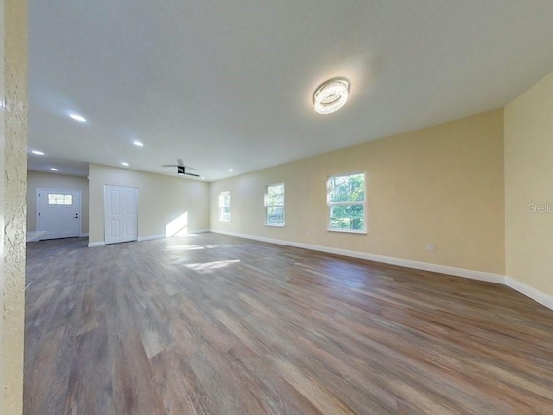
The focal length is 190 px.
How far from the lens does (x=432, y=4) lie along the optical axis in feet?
4.52

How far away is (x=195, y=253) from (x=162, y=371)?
3401 millimetres

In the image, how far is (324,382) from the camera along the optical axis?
1245 mm

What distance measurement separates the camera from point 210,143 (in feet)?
12.5

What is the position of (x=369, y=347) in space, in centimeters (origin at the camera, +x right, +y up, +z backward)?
(73, -110, -155)

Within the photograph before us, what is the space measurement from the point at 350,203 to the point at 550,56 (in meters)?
2.88

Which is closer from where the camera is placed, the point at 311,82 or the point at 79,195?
the point at 311,82

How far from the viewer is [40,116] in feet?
9.02

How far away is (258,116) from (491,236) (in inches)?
149

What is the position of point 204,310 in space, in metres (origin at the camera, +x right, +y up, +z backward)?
(-0.76, -1.09, -2.05)

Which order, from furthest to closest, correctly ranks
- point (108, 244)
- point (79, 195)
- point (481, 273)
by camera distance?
1. point (79, 195)
2. point (108, 244)
3. point (481, 273)

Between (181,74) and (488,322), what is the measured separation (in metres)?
3.84

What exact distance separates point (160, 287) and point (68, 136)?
134 inches

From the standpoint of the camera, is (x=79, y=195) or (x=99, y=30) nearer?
(x=99, y=30)

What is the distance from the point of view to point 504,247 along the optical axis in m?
2.78

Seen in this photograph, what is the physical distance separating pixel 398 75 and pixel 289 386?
112 inches

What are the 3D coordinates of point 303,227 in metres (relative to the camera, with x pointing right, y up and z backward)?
(0.69, -0.52, -5.09)

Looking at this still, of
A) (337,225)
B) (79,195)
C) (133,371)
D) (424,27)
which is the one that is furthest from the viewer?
(79,195)

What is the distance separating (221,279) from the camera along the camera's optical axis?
9.58ft

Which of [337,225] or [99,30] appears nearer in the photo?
[99,30]

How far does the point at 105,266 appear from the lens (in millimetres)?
3562

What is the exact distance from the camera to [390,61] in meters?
1.85

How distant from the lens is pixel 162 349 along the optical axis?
150cm
